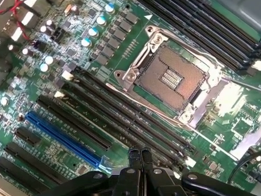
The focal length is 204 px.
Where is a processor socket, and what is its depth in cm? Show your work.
Position in the image: (172, 77)
Edge pixels: (148, 62), (194, 94)
Apparent size = √((194 − 148)² + (94 − 62)²) = 56 px
Physical size ≈ 5.8 cm
Distance = focal length × physical size / apparent size = 204 × 5.8 / 56 = 21.1 cm
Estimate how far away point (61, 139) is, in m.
0.207
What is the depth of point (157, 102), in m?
0.212
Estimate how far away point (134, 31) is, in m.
0.208
